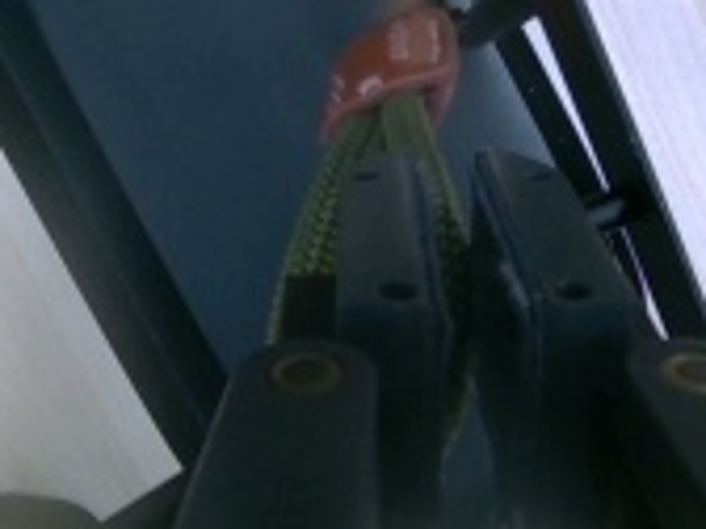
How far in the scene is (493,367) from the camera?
0.09 meters

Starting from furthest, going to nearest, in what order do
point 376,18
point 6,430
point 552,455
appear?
point 6,430 → point 376,18 → point 552,455

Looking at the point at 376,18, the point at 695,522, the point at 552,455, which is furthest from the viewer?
the point at 376,18

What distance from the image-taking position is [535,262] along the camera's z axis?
83 mm

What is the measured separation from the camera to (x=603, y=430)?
7.9 cm

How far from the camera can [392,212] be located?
0.09 m

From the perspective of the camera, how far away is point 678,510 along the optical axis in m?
0.06

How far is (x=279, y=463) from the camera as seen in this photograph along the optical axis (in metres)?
0.06

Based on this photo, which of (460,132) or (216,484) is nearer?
(216,484)

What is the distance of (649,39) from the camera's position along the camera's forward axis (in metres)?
0.29

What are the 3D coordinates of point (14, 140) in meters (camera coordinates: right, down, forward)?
(-0.111, -0.041, 0.297)

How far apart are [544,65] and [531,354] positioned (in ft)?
0.72

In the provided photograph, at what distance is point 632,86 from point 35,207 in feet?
0.65

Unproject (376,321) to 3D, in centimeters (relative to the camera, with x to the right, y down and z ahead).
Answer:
(0.2, 0.5, 7.7)

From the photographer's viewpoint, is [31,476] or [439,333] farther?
[31,476]

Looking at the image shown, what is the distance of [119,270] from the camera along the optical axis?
30.6 centimetres

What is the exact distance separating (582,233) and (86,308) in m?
0.25

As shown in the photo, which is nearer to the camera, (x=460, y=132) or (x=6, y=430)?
(x=460, y=132)

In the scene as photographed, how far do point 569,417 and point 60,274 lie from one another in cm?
25.9

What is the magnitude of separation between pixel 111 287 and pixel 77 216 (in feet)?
0.09

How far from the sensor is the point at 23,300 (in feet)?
1.02

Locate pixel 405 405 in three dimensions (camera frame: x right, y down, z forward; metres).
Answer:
(0.004, 0.012, 0.079)

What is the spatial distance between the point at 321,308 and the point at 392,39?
8.9 centimetres
